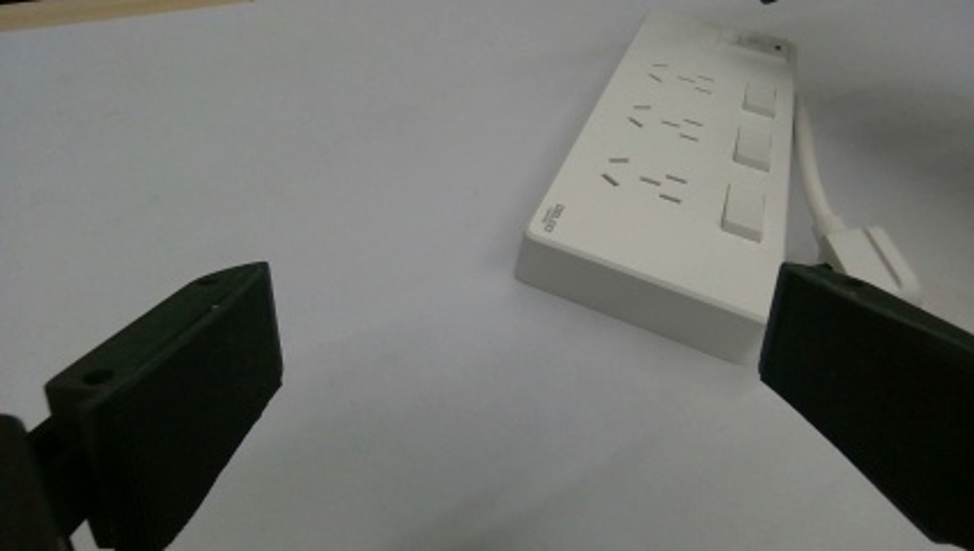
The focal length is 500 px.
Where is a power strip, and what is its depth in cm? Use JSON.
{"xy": [653, 244], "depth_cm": 17.1}
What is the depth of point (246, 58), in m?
0.276
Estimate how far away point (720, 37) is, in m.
0.275
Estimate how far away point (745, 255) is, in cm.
17.1
